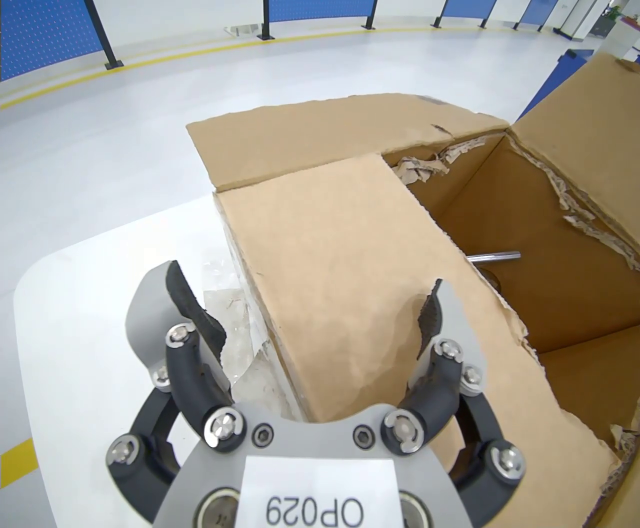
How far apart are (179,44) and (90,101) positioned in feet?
3.397

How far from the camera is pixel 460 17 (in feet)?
11.507

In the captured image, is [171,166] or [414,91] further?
[414,91]

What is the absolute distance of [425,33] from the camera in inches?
114.08

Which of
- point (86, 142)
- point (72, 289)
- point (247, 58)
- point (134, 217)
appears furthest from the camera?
point (247, 58)

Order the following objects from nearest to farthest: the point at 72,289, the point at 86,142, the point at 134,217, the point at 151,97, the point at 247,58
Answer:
1. the point at 72,289
2. the point at 134,217
3. the point at 86,142
4. the point at 151,97
5. the point at 247,58

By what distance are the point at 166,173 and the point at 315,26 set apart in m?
2.610

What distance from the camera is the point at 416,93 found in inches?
79.36

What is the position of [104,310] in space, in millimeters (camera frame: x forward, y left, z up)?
(259, 232, -45)

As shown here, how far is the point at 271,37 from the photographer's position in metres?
2.206

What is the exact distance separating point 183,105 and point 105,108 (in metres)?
0.510

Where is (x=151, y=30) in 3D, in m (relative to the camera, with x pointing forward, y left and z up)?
(1.765, 1.295, 1.945)

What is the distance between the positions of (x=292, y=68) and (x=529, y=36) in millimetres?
5479

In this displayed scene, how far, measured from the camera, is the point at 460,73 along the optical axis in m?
2.403

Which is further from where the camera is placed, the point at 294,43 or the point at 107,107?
the point at 294,43

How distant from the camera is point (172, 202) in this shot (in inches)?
45.06

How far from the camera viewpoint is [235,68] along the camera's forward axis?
1.871 m

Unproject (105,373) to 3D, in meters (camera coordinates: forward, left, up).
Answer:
(0.227, 0.205, -0.104)

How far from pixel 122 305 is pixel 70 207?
4.167ft

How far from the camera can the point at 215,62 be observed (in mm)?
1897

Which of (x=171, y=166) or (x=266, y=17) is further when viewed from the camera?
(x=266, y=17)

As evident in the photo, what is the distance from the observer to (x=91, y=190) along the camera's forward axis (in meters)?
1.130

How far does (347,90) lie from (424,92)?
0.740 metres
